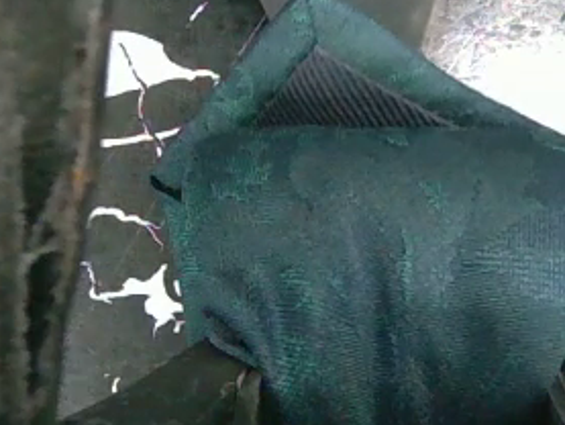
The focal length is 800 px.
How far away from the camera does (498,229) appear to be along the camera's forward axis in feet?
0.301

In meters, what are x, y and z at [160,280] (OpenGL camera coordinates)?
(-0.023, -0.013, -0.165)

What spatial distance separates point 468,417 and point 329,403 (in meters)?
0.017

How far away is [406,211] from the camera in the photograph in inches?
3.75

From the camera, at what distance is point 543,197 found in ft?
0.304

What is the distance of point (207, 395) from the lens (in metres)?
0.087

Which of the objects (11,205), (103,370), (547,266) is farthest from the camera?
(103,370)

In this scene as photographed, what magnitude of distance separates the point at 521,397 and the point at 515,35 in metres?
0.084

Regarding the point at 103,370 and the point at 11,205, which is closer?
the point at 11,205

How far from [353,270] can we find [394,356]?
0.037 ft

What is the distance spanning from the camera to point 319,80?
10.8cm

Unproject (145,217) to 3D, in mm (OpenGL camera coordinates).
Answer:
(-26, -1, -165)

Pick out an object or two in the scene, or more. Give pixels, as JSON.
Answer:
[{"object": "dark teal tie", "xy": [423, 282]}]

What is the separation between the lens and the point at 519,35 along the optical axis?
0.494ft

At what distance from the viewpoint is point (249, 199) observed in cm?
10.0

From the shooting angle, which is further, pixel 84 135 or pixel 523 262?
pixel 523 262

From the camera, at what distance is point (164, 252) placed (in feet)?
0.541
